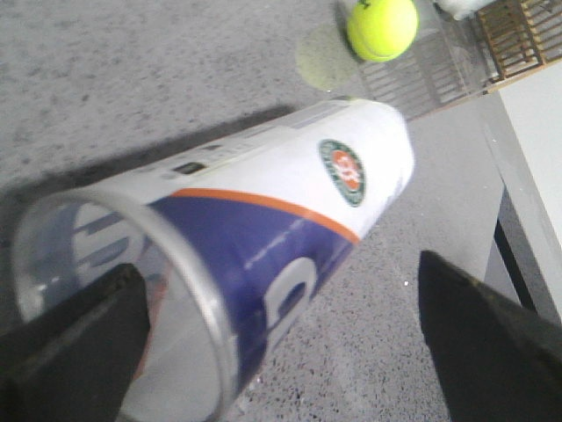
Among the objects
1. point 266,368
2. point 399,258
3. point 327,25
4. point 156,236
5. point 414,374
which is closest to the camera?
point 156,236

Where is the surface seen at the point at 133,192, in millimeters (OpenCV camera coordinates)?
(-36, 0, 105)

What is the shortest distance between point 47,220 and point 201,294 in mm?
77

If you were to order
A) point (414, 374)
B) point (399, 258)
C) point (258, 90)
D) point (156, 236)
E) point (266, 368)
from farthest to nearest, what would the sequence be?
point (399, 258), point (414, 374), point (258, 90), point (266, 368), point (156, 236)

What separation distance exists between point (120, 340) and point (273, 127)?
104 mm

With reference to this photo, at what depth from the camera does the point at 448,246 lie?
0.486 metres

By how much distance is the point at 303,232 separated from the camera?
130 mm

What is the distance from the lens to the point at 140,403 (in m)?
0.129

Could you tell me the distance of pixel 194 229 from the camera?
0.102 meters

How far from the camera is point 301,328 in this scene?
0.235m

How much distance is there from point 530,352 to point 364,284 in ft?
0.790

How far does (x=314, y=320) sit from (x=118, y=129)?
0.148 m

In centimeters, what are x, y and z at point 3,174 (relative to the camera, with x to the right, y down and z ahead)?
(-8.9, -0.5, 13.8)

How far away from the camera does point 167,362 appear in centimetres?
14.9

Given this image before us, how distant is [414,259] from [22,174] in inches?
13.01

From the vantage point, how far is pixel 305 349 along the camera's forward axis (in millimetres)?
233

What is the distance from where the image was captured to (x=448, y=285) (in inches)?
3.77

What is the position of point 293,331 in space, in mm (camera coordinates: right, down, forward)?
(6, 74, 230)

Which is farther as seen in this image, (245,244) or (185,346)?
(185,346)

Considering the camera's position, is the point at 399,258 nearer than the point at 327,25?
Yes

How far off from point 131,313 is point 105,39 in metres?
0.137

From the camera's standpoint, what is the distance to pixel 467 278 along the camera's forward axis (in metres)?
0.092

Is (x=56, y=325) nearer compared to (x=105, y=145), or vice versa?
(x=56, y=325)
